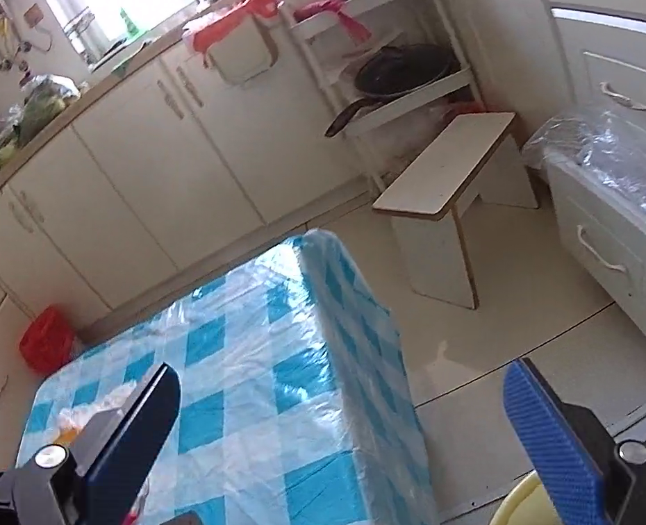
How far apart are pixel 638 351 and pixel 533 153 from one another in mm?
394

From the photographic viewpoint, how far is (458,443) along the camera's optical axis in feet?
2.150

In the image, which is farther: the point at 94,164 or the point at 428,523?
the point at 94,164

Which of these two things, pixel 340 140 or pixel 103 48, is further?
pixel 103 48

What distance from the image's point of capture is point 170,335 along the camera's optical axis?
0.497 m

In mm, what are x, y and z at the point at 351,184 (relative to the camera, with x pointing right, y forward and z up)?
(91, 1377, 254)

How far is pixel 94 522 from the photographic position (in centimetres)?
6.4

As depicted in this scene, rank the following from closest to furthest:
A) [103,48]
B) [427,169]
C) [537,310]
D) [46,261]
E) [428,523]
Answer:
1. [428,523]
2. [537,310]
3. [427,169]
4. [46,261]
5. [103,48]

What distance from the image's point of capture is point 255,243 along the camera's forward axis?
146.0 centimetres

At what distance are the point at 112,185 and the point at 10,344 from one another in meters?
0.790

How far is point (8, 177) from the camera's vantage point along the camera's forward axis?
1193mm

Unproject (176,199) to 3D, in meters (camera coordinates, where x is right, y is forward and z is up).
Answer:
(-0.484, 1.338, 0.204)

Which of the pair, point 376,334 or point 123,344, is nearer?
point 123,344

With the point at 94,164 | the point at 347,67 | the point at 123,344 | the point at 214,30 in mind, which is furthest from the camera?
the point at 94,164

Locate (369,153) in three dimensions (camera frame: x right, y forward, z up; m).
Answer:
(0.123, 1.101, 0.289)

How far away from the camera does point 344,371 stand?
0.356m

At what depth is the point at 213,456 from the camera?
12.78 inches

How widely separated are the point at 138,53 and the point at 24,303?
44.29 inches

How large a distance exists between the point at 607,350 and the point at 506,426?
0.227m

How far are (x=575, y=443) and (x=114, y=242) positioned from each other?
154.3 centimetres

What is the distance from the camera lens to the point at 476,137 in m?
0.844

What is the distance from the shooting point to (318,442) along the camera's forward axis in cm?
28.7

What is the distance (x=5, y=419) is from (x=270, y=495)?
4.868ft
